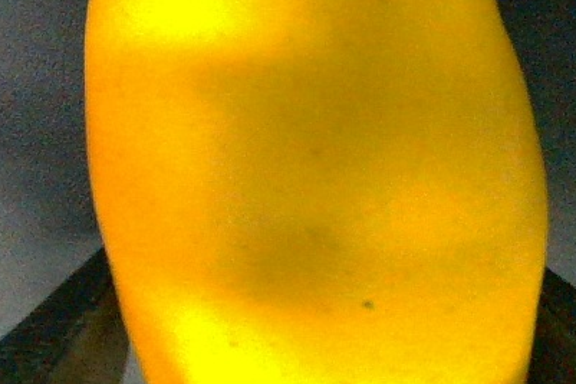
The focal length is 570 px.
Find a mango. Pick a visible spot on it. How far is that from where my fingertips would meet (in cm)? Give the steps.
Where the fingertips would meet: pixel (292, 246), depth ≈ 10.0 cm
Mango: pixel (319, 138), depth ≈ 6.1 cm
Ahead = object depth − fingertip depth = 6.1 − 10.0 = -3.9 cm
Right of the fingertips ≈ 0.0 cm
Down from the fingertips ≈ -2.0 cm
Straight-line distance = √(ahead² + right² + down²) = √((-3.9)² + 0.0² + (-2.0)²) = 4.4 cm
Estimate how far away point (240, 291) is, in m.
0.063
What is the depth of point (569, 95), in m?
0.111
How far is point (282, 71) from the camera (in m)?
0.061
